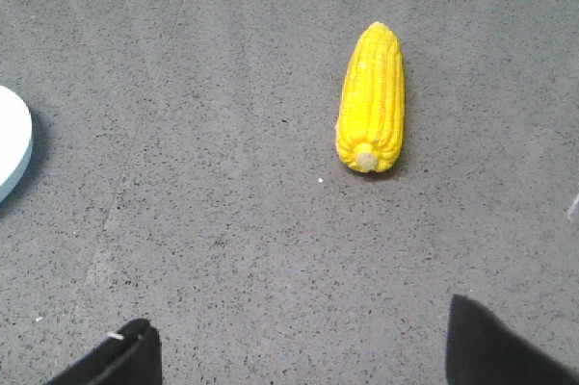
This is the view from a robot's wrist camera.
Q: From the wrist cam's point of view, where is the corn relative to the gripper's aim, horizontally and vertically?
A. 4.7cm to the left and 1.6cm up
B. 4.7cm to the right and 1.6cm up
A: B
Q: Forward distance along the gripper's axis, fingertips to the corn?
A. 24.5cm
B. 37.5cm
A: A
